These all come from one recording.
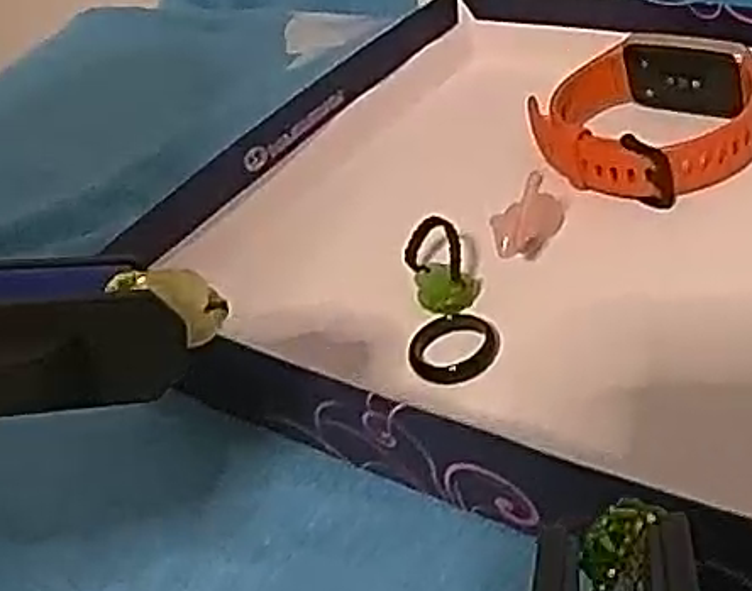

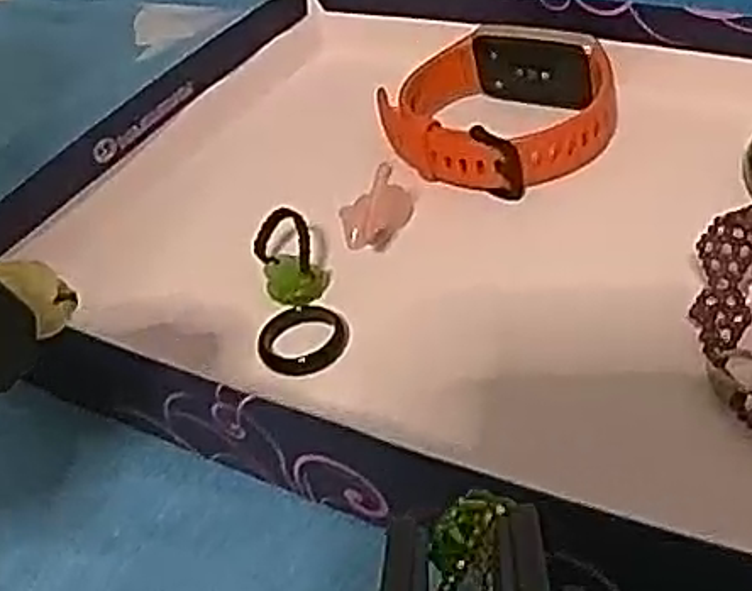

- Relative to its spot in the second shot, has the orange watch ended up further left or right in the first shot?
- Right
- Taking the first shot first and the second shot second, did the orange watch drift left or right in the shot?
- Left
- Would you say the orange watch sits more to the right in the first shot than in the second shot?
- Yes
